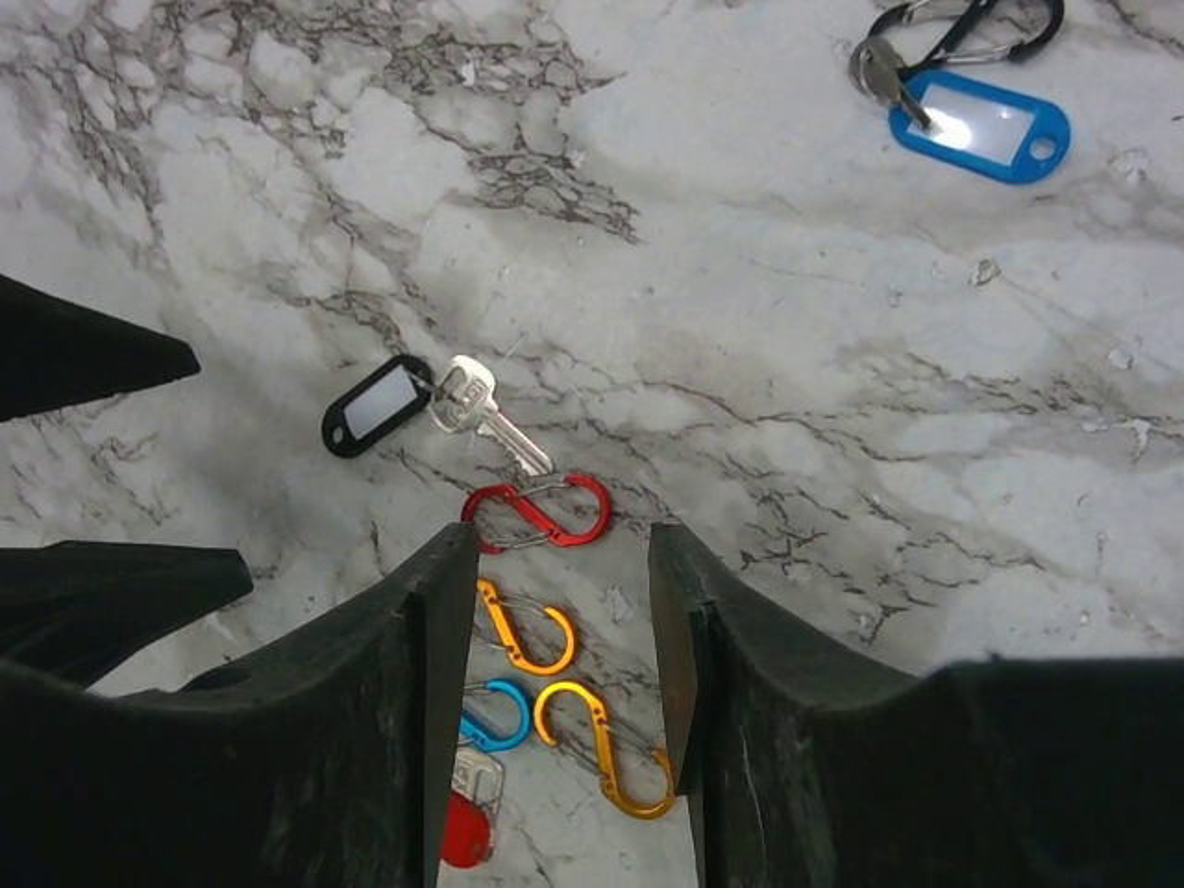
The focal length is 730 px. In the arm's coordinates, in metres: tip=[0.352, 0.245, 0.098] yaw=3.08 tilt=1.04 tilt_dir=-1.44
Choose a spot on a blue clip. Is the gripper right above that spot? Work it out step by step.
Blue clip: pixel (474, 731)
Going straight down, the gripper lands at: (649, 537)
Gap right in the image ~ -0.058 m
Gap up in the image ~ -0.063 m
Image right, in the arm's axes = (cos(yaw), sin(yaw)) = (cos(3.08), sin(3.08)) = (-0.998, 0.062)
Image up, in the arm's axes = (-sin(yaw), cos(yaw)) = (-0.062, -0.998)
Move = gap right * image right + gap up * image up = -0.058 * (-0.998, 0.062) + (-0.063) * (-0.062, -0.998) = (0.062, 0.059) m
Target = tip + move = (0.352, 0.245) + (0.062, 0.059) = (0.414, 0.304) m
Length of the move = sqrt(0.062**2 + 0.059**2) = 0.086 m
Lined up (within 0.02 m)? 0.086 >= 0.02, so no
